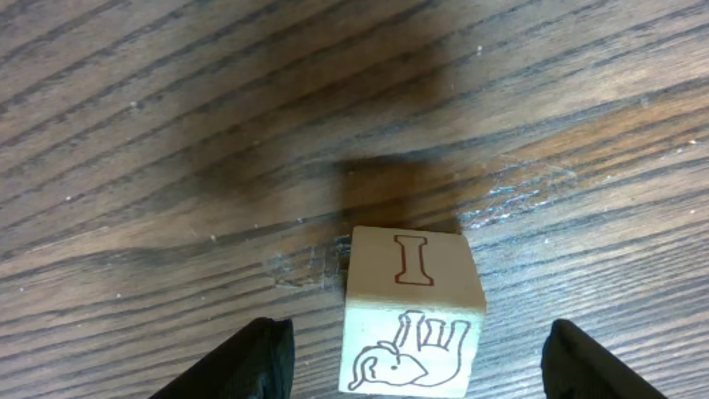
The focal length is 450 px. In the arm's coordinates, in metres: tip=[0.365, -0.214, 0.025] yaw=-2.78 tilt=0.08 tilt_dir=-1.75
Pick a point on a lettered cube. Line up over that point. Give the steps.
Lettered cube: at (409, 309)
Going straight down, the gripper lands at: (398, 343)
Gap right in the picture ≈ 0.002 m
Gap up in the picture ≈ 0.008 m
Picture right, in the arm's axes = (cos(yaw), sin(yaw)) = (cos(-2.78), sin(-2.78)) = (-0.935, -0.354)
Picture up, in the arm's axes = (-sin(yaw), cos(yaw)) = (0.354, -0.935)
Move = gap right × picture right + gap up × picture up = 0.002 × (-0.935, -0.354) + 0.008 × (0.354, -0.935) = (0.001, -0.008) m
Goal = tip + move = (0.365, -0.214) + (0.001, -0.008) = (0.366, -0.222) m
Length of the move = √(0.001² + (-0.008)²) = 0.008 m
Lined up already (within 0.02 m)? 0.008 < 0.02, so yes
